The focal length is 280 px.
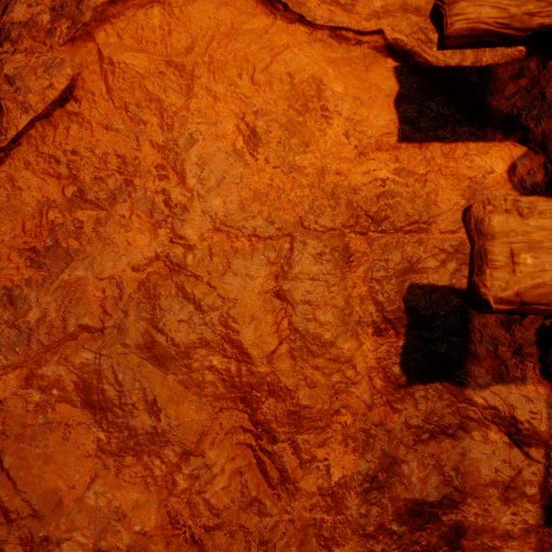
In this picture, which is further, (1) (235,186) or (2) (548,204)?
(1) (235,186)

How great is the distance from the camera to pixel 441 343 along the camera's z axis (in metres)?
0.98

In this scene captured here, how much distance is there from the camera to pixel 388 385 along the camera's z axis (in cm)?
98

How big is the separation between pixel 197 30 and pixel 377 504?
180cm

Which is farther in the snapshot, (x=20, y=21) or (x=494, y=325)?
(x=20, y=21)

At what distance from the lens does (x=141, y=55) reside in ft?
3.22

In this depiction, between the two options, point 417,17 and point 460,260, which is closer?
point 460,260

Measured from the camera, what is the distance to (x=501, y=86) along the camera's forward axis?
1.00 meters

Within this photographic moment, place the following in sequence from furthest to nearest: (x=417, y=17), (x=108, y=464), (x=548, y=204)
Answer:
(x=417, y=17) > (x=108, y=464) > (x=548, y=204)

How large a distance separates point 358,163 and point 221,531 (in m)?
1.33

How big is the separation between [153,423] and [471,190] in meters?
1.36

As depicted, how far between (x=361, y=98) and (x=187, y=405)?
1.26 metres

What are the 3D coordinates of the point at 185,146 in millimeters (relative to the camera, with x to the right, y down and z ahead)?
(-326, -465, 990)

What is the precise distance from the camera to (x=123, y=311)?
0.92 m

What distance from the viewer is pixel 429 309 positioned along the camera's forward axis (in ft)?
3.24

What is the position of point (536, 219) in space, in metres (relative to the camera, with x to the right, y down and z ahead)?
(0.56, -0.12, 0.59)

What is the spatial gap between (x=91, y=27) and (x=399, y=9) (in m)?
1.14

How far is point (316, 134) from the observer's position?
3.20 feet

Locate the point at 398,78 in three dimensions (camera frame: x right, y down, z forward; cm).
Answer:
(46, -74, 103)

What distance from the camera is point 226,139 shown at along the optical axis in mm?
991

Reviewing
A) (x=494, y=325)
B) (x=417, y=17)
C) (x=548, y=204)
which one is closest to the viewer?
(x=548, y=204)

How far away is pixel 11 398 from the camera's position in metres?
0.85

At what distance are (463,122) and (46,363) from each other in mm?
1649
